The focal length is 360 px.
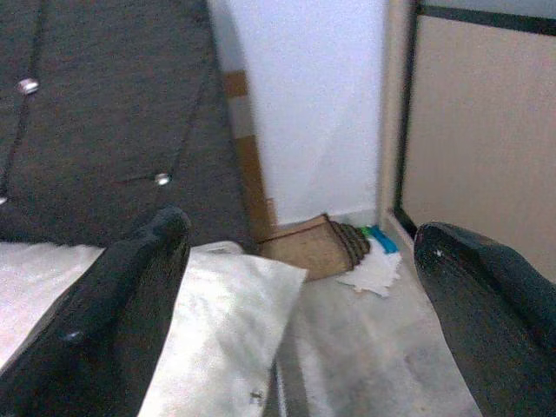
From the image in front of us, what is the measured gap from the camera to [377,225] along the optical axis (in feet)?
4.027

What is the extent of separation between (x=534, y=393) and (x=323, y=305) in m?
0.952

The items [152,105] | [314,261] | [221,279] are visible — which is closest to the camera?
[221,279]

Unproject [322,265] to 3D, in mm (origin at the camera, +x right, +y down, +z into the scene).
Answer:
(121, 166, 1043)

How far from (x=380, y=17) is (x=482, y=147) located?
1.427 feet

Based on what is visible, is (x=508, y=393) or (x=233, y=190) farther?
(x=233, y=190)

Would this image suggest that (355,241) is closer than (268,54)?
No

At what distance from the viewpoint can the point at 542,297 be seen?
6.2 centimetres

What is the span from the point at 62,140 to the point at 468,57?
0.732 meters

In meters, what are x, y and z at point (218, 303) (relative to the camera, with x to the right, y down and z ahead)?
(-0.069, 0.105, 0.391)

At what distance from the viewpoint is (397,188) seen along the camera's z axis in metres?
1.093

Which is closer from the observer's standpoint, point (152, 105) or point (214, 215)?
point (152, 105)

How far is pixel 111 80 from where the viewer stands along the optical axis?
48.4 cm

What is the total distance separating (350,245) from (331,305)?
21.0 cm

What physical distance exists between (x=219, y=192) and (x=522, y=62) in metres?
0.542

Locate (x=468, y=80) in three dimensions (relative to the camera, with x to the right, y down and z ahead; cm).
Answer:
(37.1, -25.5, 70.0)

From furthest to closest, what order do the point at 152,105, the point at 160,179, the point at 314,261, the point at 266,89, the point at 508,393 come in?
the point at 314,261 > the point at 266,89 > the point at 160,179 > the point at 152,105 > the point at 508,393

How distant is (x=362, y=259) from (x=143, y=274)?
1.071m

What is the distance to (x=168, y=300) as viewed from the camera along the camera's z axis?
0.085m

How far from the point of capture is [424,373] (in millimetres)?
812

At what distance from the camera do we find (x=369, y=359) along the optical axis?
2.786ft

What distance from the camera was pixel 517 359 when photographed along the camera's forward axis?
0.063 meters

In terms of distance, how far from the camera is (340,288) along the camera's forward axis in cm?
102.0
